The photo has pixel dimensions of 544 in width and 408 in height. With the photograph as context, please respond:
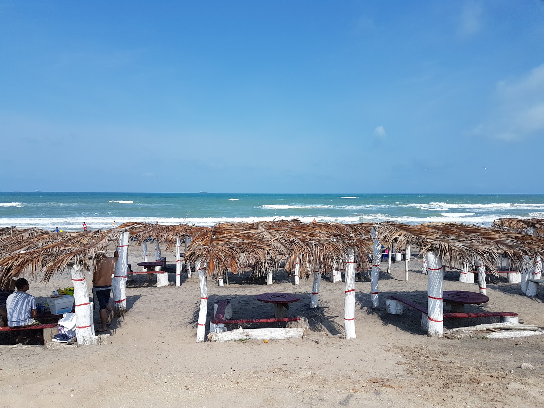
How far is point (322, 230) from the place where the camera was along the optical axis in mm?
8266

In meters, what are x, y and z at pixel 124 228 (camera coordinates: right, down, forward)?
(-3.79, 0.62, 8.75)

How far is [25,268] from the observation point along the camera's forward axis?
5.73m

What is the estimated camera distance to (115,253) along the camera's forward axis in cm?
814

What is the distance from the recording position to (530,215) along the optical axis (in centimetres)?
3712

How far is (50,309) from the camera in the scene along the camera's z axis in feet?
23.1

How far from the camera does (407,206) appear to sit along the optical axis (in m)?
52.0

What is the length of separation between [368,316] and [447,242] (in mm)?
2863

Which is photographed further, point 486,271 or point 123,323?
point 486,271

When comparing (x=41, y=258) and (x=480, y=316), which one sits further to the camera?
(x=480, y=316)

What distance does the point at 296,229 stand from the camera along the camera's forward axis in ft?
27.4

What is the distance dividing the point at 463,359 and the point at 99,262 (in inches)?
254

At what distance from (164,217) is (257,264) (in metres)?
31.9

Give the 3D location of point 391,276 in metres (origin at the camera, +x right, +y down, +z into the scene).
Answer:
(4.55, 2.76, 12.95)

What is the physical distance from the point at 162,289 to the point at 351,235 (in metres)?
6.85

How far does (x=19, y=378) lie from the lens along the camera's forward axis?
15.6 feet

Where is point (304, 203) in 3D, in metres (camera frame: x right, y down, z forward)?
(5.85, -0.03, 60.81)

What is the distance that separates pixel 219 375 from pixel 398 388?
246 cm

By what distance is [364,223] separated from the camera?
1180 centimetres

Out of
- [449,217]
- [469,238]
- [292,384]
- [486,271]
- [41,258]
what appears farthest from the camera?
[449,217]

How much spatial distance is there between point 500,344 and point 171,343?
6037 millimetres

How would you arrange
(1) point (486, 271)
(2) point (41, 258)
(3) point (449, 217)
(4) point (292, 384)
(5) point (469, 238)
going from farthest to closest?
1. (3) point (449, 217)
2. (1) point (486, 271)
3. (5) point (469, 238)
4. (2) point (41, 258)
5. (4) point (292, 384)

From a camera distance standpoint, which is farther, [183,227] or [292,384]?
[183,227]
